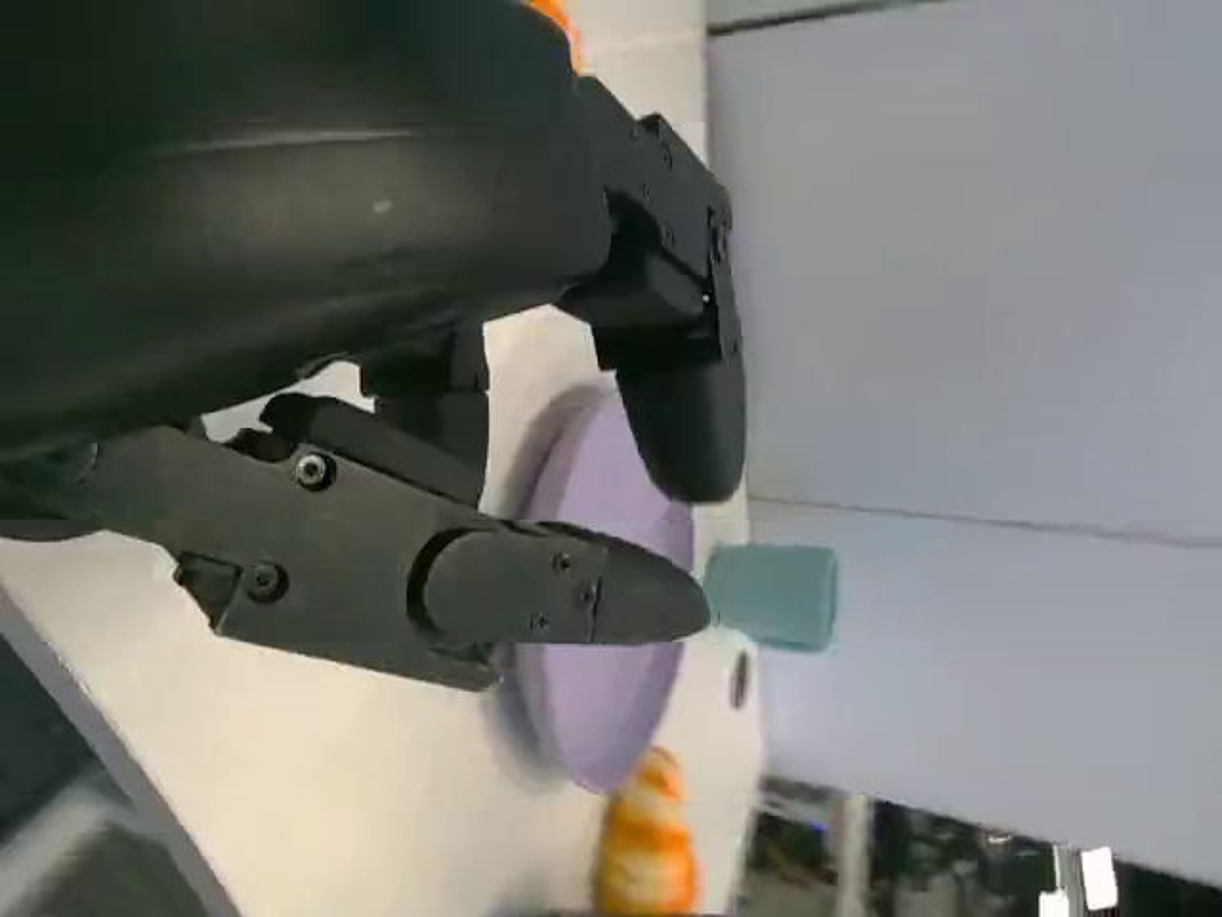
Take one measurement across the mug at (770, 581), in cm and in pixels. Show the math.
Real size ≈ 8.8 cm
Edges: (768, 647), (772, 546)
Size in the image = √((772 - 768)² + (647 - 546)²) = 101 px
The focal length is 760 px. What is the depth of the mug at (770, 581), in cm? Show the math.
Depth = focal length × real size / size in the image = 760 × 8.8 / 101 = 66.2 cm
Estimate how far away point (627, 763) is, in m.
0.411
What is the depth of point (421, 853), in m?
0.278
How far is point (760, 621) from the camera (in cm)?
61.5
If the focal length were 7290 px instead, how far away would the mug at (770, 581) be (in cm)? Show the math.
Depth = focal length × real size / size in the image = 7290 × 8.8 / 101 = 635.2 cm
